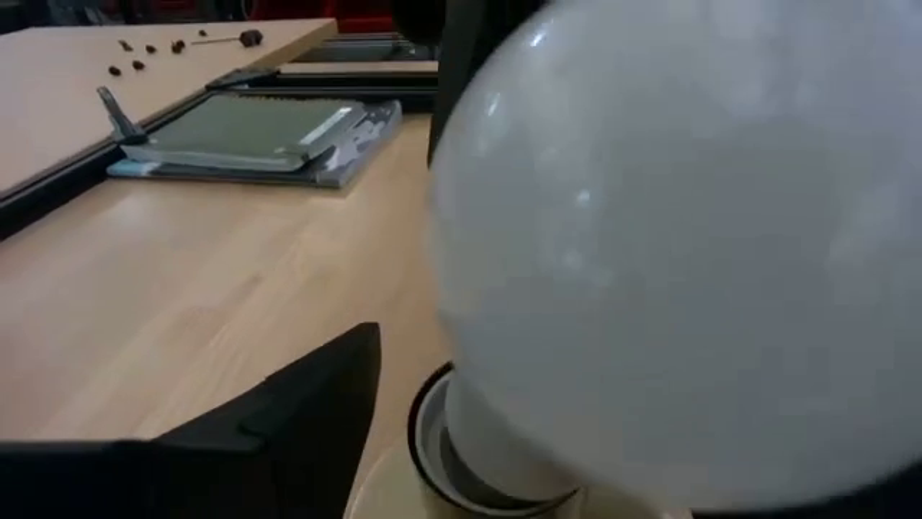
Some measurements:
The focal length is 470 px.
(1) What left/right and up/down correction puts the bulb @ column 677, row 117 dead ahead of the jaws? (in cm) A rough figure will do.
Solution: 1 right, 5 up
